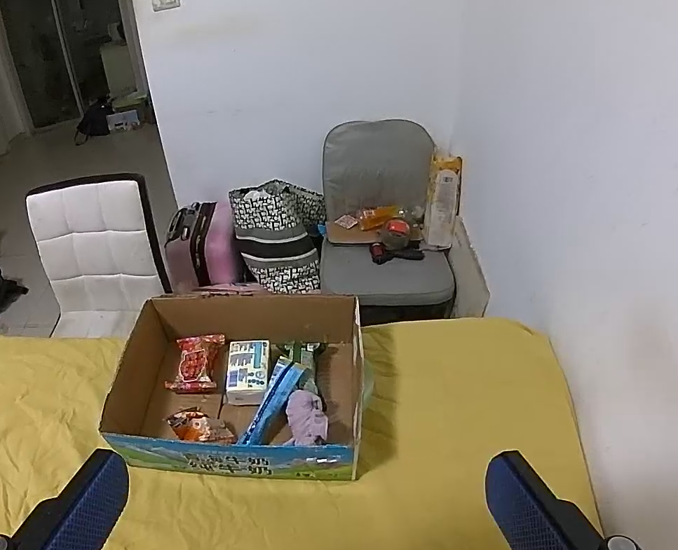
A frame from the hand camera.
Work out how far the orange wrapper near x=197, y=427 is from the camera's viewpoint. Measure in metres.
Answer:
0.640 metres.
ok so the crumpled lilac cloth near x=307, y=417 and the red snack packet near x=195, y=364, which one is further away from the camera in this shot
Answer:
The red snack packet, by depth.
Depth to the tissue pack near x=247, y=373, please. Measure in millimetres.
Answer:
701 millimetres from the camera.
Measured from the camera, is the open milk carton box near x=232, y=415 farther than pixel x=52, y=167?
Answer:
no
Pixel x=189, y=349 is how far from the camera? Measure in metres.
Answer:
The depth is 0.749 metres.
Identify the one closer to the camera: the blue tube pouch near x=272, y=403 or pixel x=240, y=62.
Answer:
The nearer one is the blue tube pouch near x=272, y=403.
